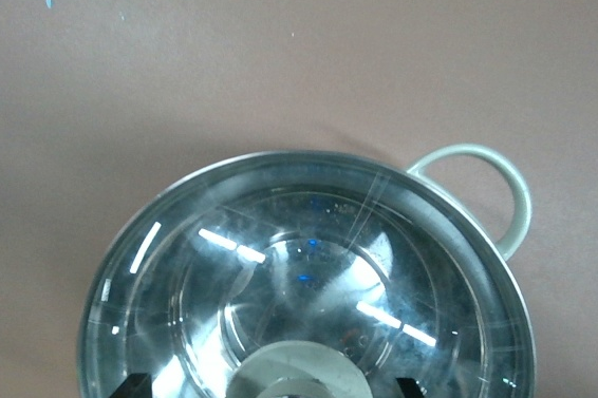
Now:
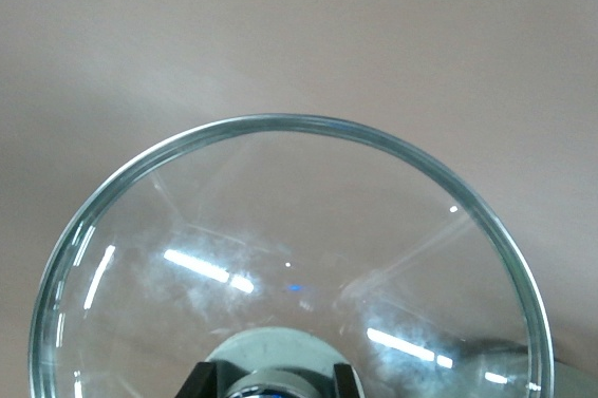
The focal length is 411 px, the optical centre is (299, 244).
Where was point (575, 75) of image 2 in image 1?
out of view
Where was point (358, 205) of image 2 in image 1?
out of view
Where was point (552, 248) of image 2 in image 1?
[392, 27]
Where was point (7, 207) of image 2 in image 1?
out of view
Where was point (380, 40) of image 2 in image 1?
out of view
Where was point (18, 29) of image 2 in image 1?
out of view
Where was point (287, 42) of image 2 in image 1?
out of view
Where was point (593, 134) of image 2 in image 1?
out of view
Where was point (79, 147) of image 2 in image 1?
out of view
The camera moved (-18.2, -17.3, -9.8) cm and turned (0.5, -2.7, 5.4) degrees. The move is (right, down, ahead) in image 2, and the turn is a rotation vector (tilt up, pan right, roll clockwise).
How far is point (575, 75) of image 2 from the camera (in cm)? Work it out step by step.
Same point in image 1: out of view, so can't triangulate
Depth by eye: about 37.8 cm
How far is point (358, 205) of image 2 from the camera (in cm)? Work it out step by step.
Same point in image 1: out of view, so can't triangulate
Depth by eye: about 39.0 cm
